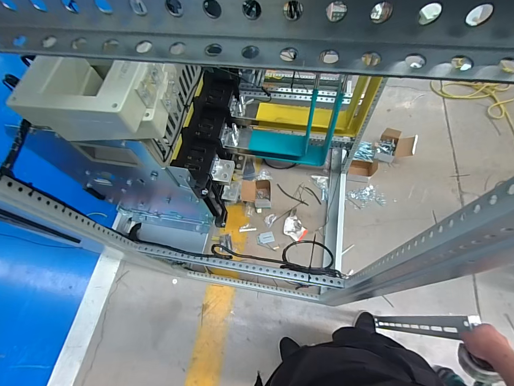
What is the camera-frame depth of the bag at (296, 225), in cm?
139.4
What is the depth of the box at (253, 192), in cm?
143.0
